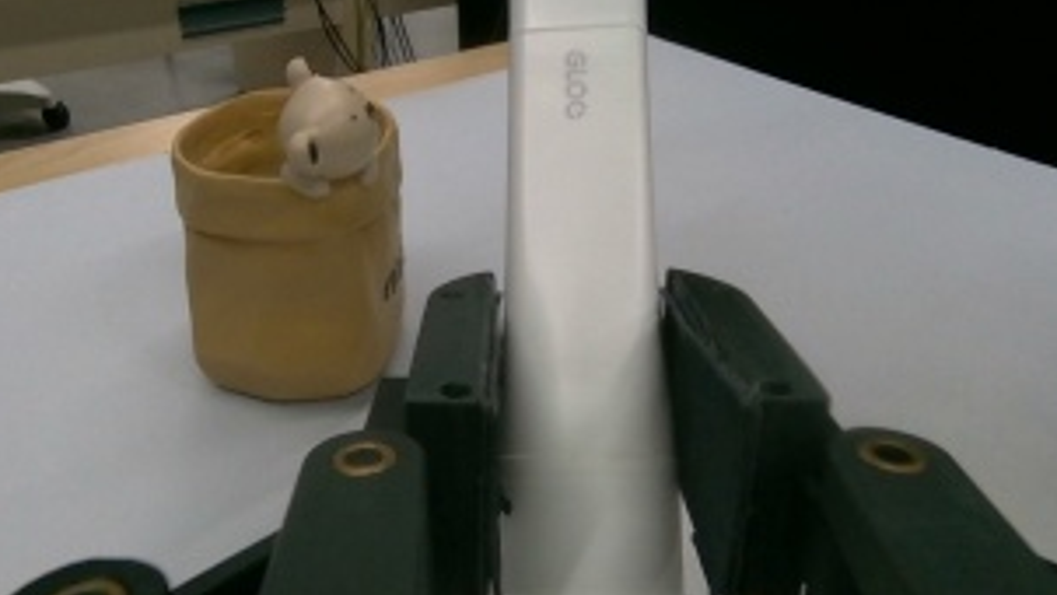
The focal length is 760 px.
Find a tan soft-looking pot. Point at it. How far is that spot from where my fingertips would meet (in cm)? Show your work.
Where the fingertips would meet: at (566, 344), depth: about 11.4 cm
Tan soft-looking pot: at (292, 253), depth: about 21.8 cm
Ahead = object depth - fingertip depth = 21.8 - 11.4 = 10.4 cm
Right of the fingertips: about -7.0 cm
Down from the fingertips: about -1.9 cm
Straight-line distance = sqrt(ahead^2 + right^2 + down^2) = sqrt(10.4^2 + (-7.0)^2 + (-1.9)^2) = 12.7 cm
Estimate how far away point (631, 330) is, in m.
0.086
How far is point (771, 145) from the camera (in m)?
0.450
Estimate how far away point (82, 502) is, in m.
0.211
